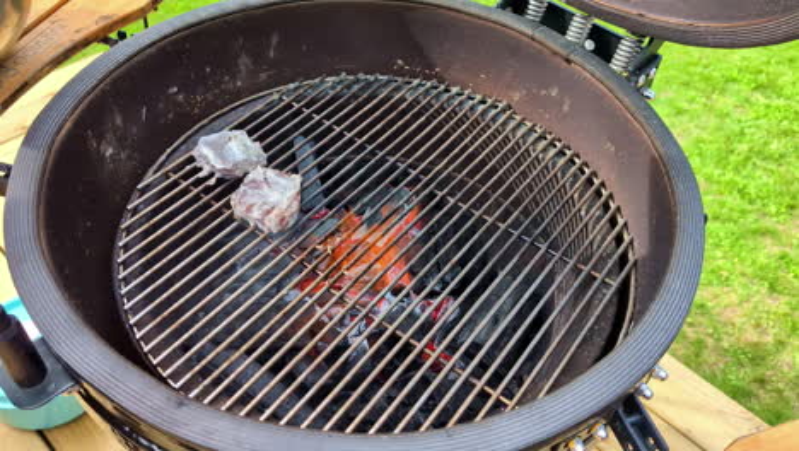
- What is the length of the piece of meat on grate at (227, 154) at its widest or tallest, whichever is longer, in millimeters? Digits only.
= 65
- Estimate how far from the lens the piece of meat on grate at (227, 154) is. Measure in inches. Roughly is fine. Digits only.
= 32
